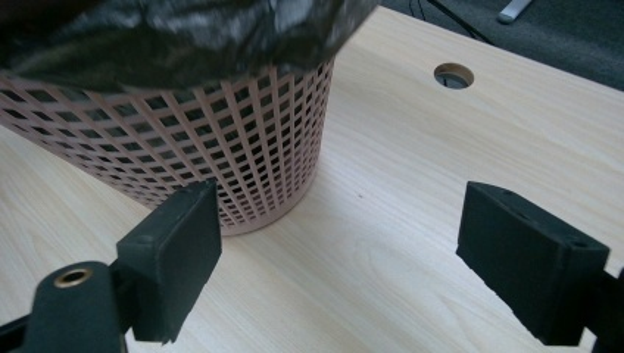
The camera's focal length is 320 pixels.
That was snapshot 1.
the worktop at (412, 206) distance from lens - 312 millimetres.
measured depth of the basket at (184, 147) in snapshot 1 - 165 millimetres.
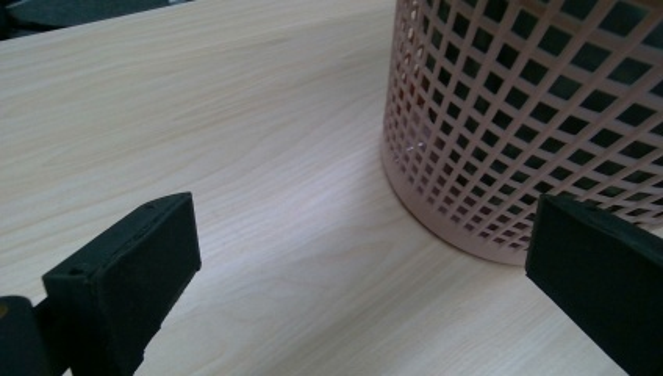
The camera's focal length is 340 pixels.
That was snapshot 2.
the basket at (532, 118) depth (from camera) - 128 millimetres.
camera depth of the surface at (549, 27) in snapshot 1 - 1487 millimetres.
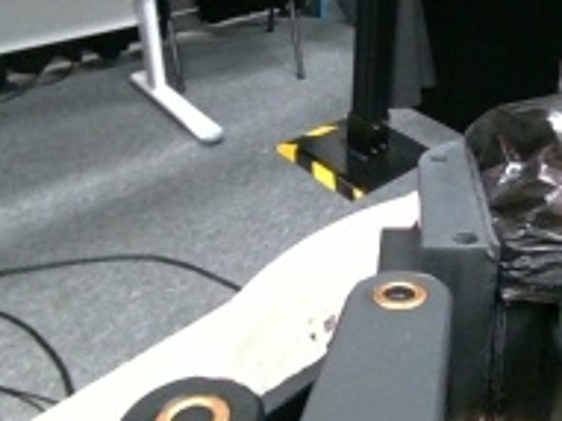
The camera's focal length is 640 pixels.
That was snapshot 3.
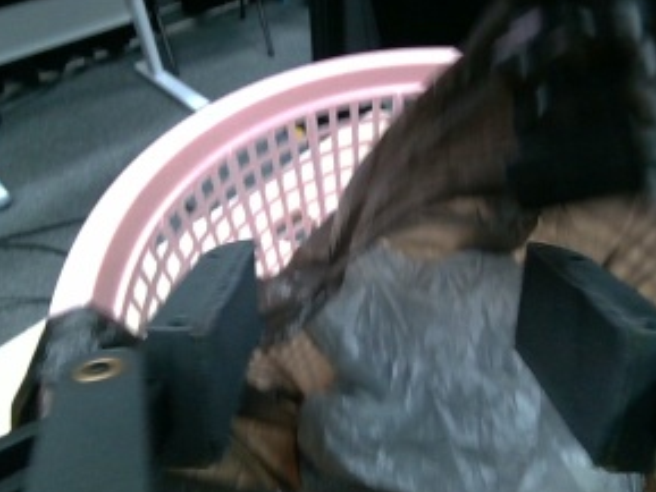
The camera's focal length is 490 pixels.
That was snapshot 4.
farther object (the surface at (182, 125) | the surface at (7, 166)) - The surface at (7, 166).
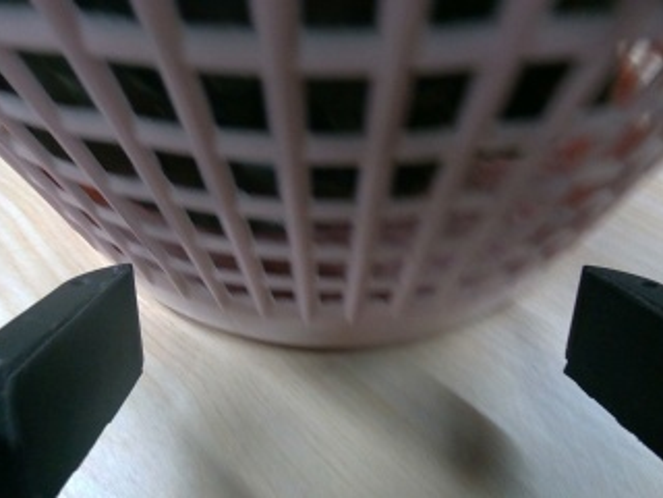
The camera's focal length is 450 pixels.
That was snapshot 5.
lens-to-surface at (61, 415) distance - 62 millimetres.
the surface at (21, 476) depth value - 55 millimetres.
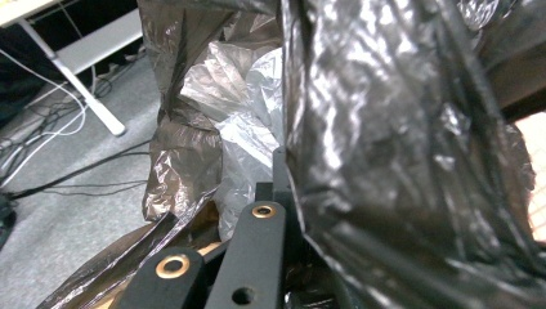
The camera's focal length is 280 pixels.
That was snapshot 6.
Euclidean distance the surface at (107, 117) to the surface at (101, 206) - 645 millimetres.
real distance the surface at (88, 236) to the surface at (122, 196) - 227 millimetres.
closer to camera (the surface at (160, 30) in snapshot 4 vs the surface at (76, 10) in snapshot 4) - The surface at (76, 10) in snapshot 4.
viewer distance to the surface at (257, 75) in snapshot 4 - 2162 millimetres.
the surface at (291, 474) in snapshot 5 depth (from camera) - 106 millimetres.
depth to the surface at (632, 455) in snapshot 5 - 110 millimetres.
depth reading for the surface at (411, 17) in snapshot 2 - 164 millimetres.
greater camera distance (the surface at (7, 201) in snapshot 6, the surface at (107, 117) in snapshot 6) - The surface at (107, 117) in snapshot 6.
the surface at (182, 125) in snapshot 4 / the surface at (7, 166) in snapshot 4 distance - 1890 millimetres.
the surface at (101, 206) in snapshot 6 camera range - 1378 millimetres.
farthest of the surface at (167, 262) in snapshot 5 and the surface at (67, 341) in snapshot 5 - The surface at (167, 262) in snapshot 5.
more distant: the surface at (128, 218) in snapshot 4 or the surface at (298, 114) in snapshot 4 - The surface at (298, 114) in snapshot 4.
